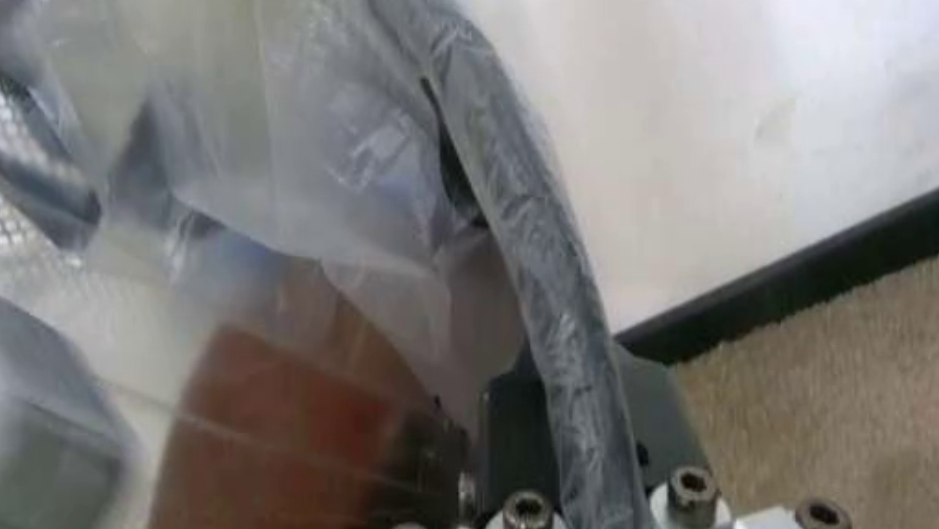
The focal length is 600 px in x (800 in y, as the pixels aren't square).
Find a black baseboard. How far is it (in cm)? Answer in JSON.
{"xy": [919, 229], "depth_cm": 51.4}
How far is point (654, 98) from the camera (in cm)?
43.0
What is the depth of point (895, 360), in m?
0.49
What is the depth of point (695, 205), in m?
0.48
